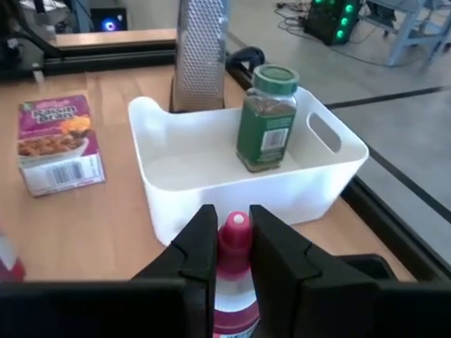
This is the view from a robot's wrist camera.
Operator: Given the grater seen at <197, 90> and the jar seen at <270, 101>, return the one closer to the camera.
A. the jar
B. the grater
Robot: A
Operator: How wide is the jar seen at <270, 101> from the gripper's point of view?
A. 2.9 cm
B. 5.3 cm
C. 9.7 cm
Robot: B
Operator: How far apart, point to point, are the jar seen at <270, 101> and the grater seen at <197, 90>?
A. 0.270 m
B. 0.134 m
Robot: B
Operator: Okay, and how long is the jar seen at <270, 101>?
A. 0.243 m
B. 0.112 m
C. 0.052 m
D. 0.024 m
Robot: B
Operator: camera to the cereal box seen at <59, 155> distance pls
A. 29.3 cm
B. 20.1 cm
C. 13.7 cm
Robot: A
